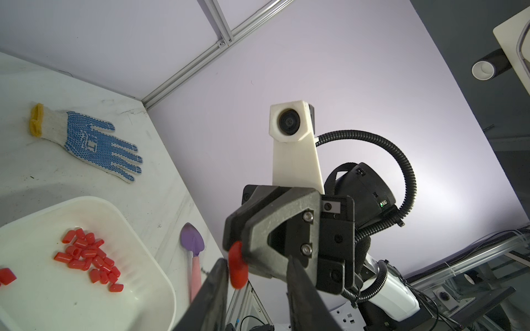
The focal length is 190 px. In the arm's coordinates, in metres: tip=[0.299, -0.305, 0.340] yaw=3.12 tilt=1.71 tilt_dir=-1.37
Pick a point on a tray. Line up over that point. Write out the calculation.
Tray: at (160, 275)
Spot straight below the gripper: (261, 268)
Error right in the image ~ 0.059 m (measured in the arm's xy plane; from this camera angle, the point appears left of the landing spot)
Error up in the image ~ 0.210 m (measured in the arm's xy plane; from this camera angle, the point appears below the landing spot)
Image right, in the arm's axes = (cos(yaw), sin(yaw)) = (cos(3.12), sin(3.12)) = (-1.000, 0.022)
Image up, in the arm's axes = (-sin(yaw), cos(yaw)) = (-0.022, -1.000)
Move = error right * image right + error up * image up = 0.059 * (-1.000, 0.022) + 0.210 * (-0.022, -1.000) = (-0.064, -0.209) m
Goal = tip + move = (0.299, -0.305) + (-0.064, -0.209) = (0.235, -0.514) m
Distance to move = sqrt((-0.064)**2 + (-0.209)**2) = 0.219 m
Lined up already (within 0.02 m)? 0.219 >= 0.02, so no
